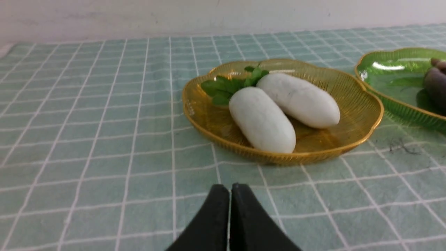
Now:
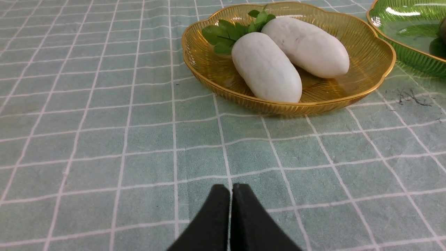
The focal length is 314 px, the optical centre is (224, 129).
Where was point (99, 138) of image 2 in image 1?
[100, 186]
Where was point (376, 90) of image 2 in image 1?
[367, 140]
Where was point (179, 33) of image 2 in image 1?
[180, 86]
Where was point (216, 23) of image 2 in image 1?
[215, 78]
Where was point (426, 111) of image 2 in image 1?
[415, 160]
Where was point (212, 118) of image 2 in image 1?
[211, 166]
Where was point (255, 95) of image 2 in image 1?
[251, 145]
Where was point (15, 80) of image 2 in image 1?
[21, 130]
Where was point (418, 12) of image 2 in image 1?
[403, 66]
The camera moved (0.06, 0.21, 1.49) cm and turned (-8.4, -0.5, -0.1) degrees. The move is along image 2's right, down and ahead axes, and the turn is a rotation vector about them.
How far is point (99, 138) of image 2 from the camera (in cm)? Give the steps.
Match in image 1: (100, 186)
Lens distortion: small
With the camera's turn undone = (100, 186) rotated by (8.4, 0.5, 0.1) degrees = (105, 139)
Parallax in x = 105 - 99 = 6 px, too small to triangulate
Depth ~ 31.8 cm
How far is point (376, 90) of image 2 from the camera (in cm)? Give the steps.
Match in image 1: (367, 140)
Lens distortion: small
With the camera's turn undone = (367, 140) rotated by (8.4, 0.5, 0.1) degrees = (371, 94)
Parallax in x = 371 - 376 = -5 px, too small to triangulate
Depth ~ 37.2 cm
